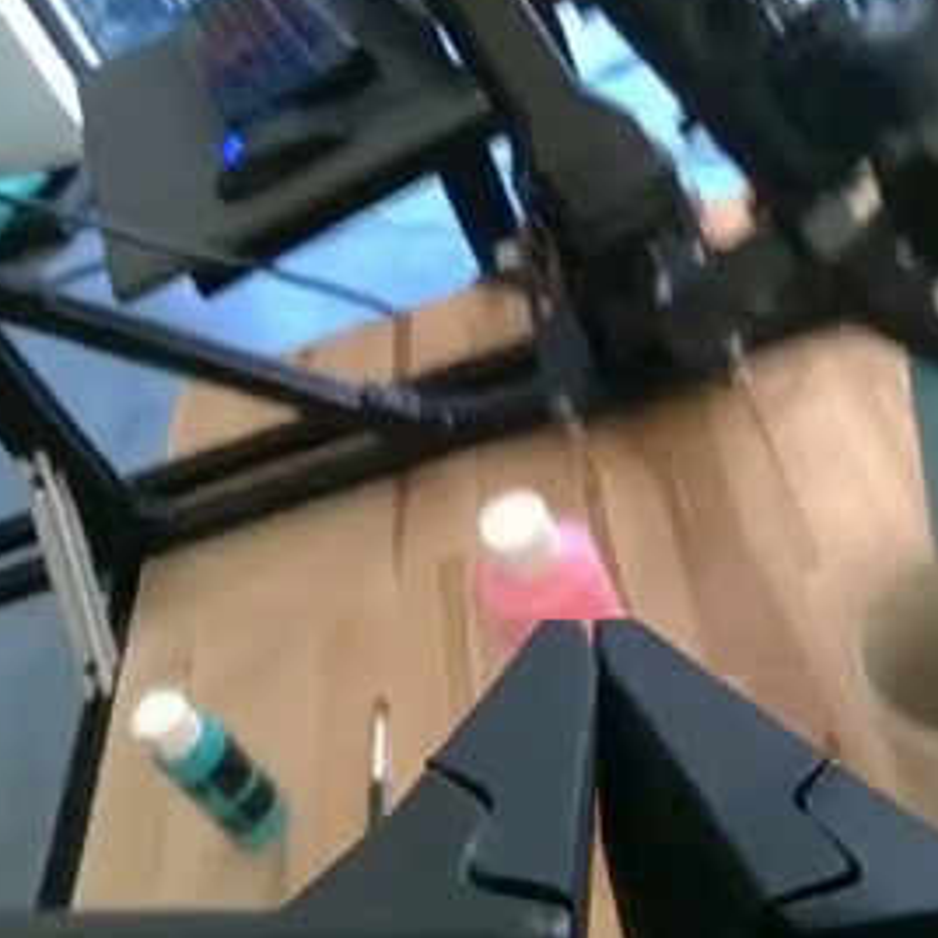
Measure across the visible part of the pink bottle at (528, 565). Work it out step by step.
Physical size ~ 4.8 cm
Endpoints: (477, 583), (593, 544)
Apparent size = sqrt((593 - 477)**2 + (583 - 544)**2) = 122 px
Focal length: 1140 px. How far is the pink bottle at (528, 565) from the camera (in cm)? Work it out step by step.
Depth = focal length * physical size / apparent size = 1140 * 4.8 / 122 = 44.9 cm
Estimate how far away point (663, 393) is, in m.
0.698
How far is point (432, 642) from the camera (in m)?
0.623
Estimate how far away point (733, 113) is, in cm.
41.1
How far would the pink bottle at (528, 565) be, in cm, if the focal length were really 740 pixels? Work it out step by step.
Depth = focal length * physical size / apparent size = 740 * 4.8 / 122 = 29.1 cm
